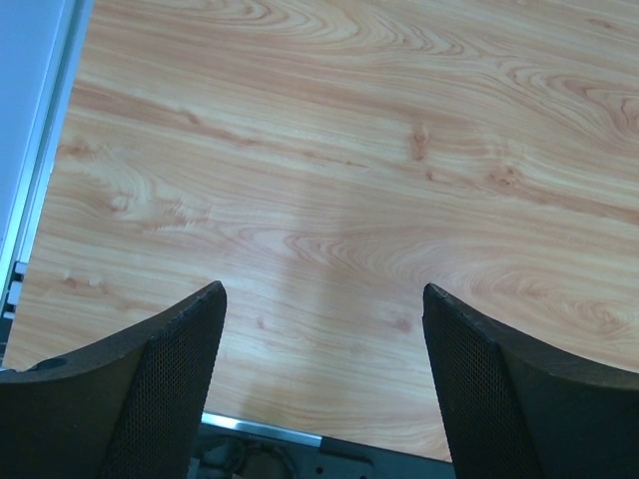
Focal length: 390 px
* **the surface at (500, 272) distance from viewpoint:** 36.5 cm
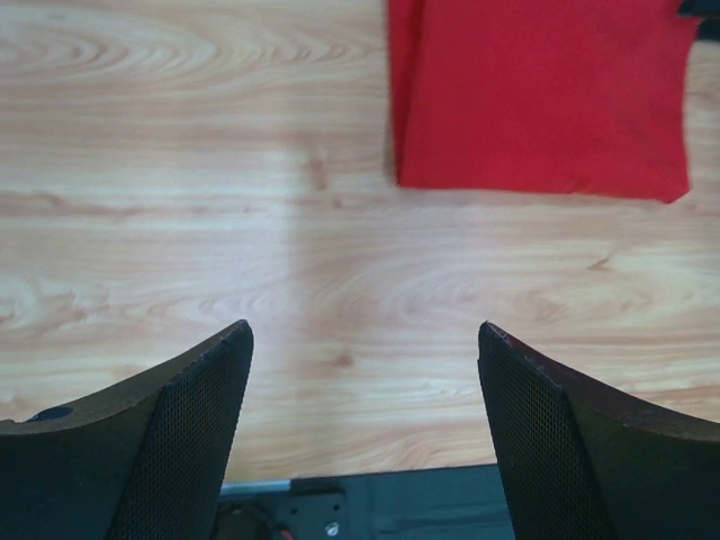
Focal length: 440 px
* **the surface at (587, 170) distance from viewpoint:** 37.9 cm
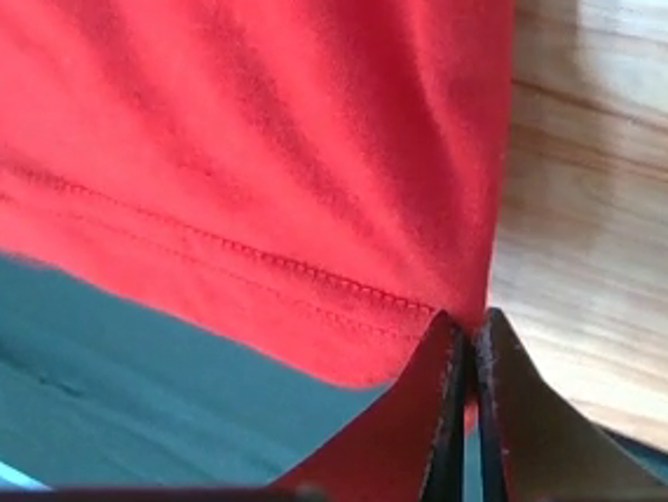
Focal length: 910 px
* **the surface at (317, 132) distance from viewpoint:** 15.7 cm
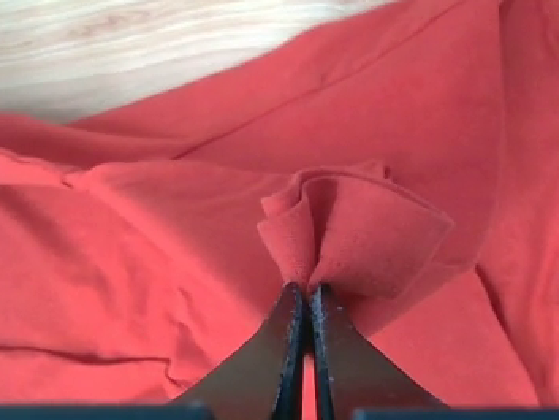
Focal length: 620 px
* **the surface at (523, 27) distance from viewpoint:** 27.0 cm
